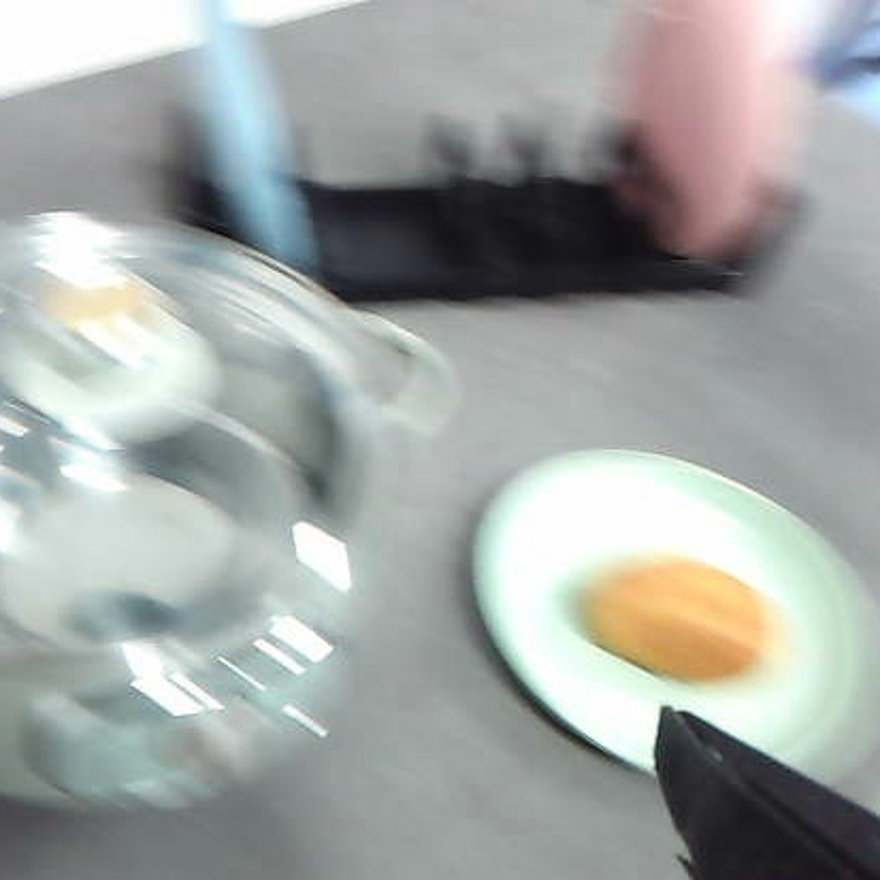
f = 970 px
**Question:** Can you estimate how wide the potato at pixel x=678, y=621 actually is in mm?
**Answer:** Somewhere near 62 millimetres.

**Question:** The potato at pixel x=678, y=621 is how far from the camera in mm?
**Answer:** The potato at pixel x=678, y=621 sits about 477 millimetres away.

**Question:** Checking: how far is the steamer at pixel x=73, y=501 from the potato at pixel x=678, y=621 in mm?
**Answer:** The distance is about 308 millimetres.

